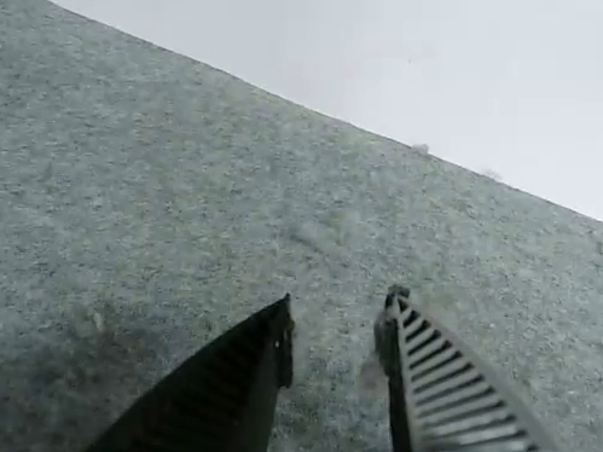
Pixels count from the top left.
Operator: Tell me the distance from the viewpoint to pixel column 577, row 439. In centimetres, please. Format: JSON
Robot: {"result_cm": 25.8}
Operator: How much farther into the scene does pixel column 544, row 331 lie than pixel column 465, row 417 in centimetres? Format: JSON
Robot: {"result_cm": 22.6}
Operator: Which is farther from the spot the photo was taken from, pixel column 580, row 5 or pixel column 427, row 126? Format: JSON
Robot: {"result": "pixel column 427, row 126"}
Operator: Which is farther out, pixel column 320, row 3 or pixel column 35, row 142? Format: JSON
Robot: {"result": "pixel column 320, row 3"}
